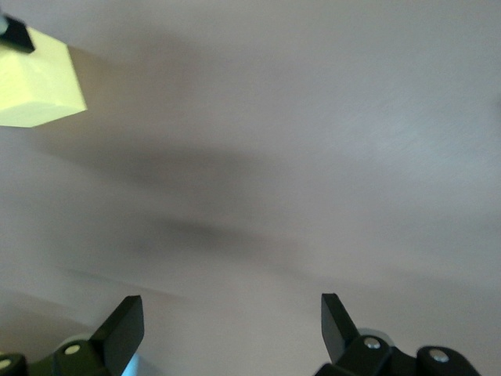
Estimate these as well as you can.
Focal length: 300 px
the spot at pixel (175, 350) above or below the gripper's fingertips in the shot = below
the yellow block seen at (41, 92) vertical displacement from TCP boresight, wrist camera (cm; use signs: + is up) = 12.5
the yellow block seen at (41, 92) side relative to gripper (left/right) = left
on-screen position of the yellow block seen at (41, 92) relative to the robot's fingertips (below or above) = above
